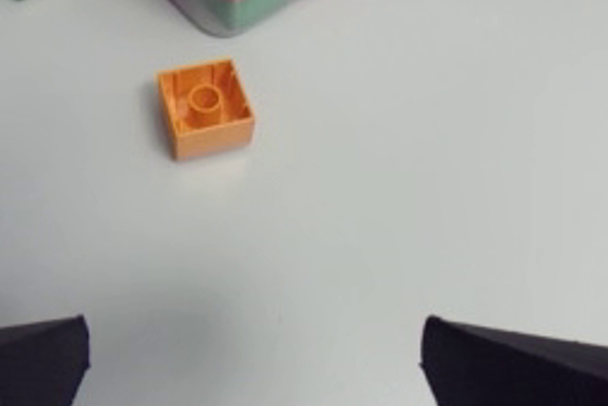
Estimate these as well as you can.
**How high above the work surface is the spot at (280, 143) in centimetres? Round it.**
0

